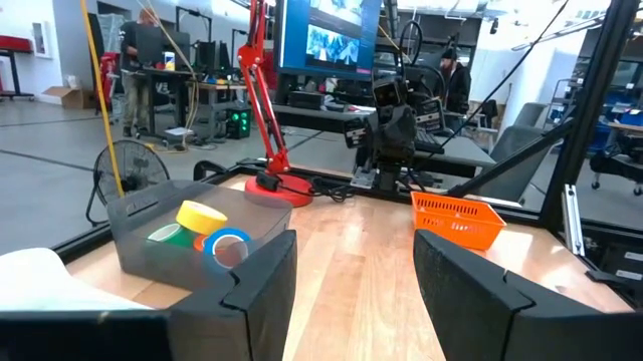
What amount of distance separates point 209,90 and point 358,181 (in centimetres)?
428.9

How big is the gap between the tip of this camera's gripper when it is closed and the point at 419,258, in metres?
0.02

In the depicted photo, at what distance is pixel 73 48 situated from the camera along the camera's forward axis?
4.53m

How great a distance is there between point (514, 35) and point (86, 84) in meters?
6.05

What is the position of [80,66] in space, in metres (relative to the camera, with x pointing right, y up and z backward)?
(-3.501, 1.687, -4.631)

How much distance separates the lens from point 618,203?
360.2cm

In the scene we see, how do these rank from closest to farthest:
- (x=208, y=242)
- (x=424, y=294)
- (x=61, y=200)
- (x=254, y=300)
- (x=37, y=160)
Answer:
(x=254, y=300), (x=424, y=294), (x=208, y=242), (x=61, y=200), (x=37, y=160)

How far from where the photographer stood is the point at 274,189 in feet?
2.12

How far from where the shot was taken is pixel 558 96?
4304 mm

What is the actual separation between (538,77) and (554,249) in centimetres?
466.9

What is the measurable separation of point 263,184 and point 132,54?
4.28 meters

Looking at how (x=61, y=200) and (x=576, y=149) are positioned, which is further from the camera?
(x=61, y=200)

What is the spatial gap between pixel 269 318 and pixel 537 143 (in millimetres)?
748

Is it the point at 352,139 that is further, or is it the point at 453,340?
the point at 352,139

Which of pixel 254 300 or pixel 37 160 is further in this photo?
pixel 37 160

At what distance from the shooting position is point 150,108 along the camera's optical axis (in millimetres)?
4163

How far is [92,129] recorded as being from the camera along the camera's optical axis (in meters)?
4.36

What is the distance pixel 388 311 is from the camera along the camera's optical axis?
378 mm

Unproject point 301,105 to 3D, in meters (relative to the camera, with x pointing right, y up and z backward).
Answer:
(-0.077, 0.270, -1.129)

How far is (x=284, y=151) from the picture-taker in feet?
2.27

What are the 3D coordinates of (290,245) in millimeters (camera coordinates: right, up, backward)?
(-9, -17, -92)

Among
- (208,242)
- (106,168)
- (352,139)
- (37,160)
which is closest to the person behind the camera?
(208,242)

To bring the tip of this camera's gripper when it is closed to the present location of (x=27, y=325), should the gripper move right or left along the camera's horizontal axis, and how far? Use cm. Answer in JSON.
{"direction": "left", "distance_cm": 4.3}

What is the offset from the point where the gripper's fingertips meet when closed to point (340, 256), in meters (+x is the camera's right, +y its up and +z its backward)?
(0.014, -0.090, -0.377)

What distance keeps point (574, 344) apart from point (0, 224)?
2.85 m

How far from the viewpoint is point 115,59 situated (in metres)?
4.11

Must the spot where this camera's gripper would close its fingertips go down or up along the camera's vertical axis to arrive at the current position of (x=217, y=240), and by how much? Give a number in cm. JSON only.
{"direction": "down", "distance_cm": 4.8}
